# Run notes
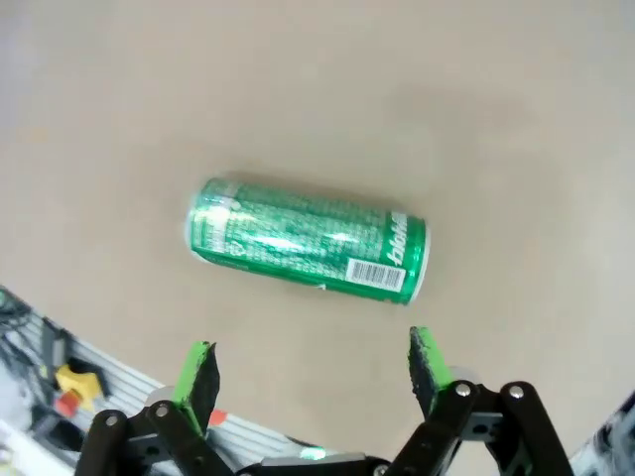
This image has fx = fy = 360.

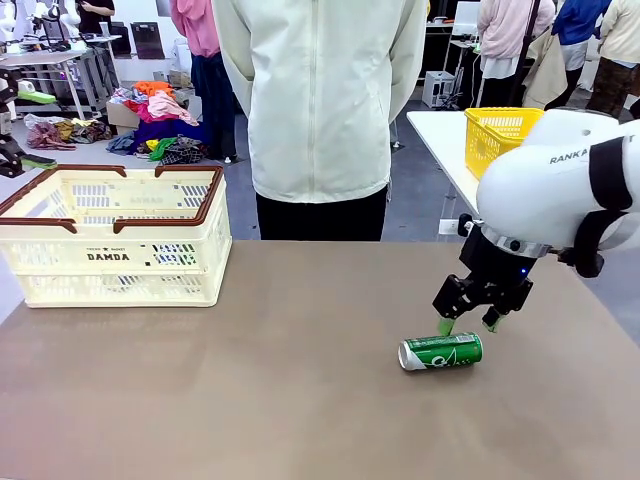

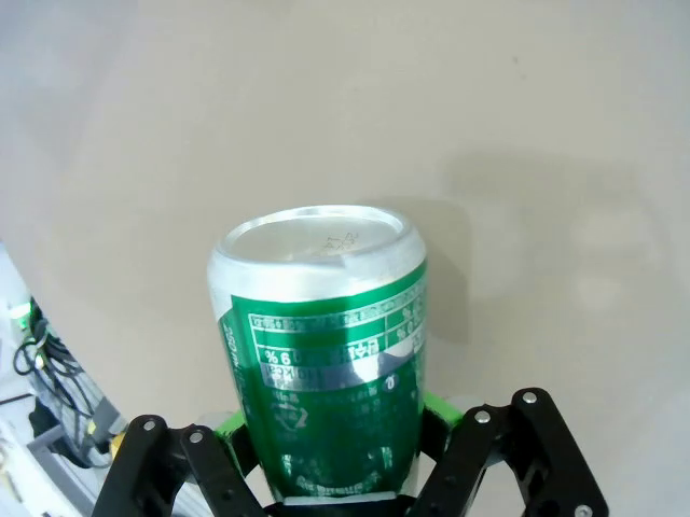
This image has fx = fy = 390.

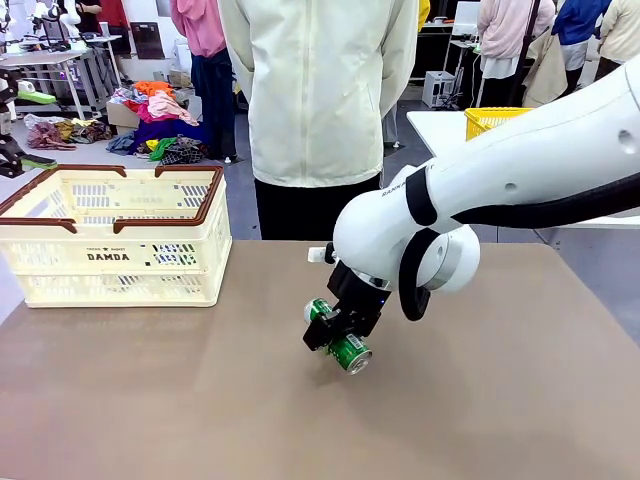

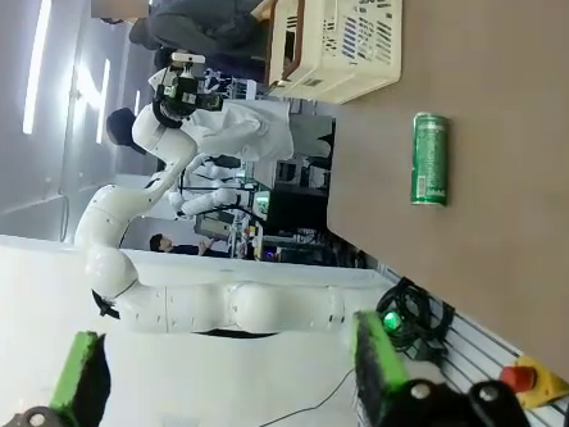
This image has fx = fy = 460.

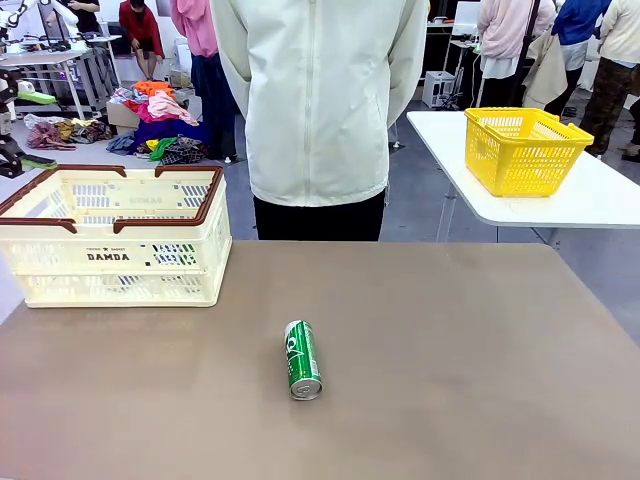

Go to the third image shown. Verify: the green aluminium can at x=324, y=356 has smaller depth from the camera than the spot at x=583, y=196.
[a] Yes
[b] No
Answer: [a] Yes
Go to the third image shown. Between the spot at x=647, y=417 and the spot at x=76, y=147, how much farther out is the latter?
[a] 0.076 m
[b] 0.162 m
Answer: [a] 0.076 m
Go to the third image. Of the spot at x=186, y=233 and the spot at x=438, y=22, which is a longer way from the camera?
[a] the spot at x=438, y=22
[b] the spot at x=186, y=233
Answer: [b] the spot at x=186, y=233
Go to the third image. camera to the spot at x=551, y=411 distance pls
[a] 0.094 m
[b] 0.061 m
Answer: [a] 0.094 m
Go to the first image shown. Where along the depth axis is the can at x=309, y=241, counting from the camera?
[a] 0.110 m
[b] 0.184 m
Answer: [b] 0.184 m
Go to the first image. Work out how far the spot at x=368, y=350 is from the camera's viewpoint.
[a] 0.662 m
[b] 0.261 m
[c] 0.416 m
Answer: [b] 0.261 m
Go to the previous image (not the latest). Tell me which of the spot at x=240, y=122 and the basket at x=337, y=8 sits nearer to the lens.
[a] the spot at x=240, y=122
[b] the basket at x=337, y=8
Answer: [b] the basket at x=337, y=8
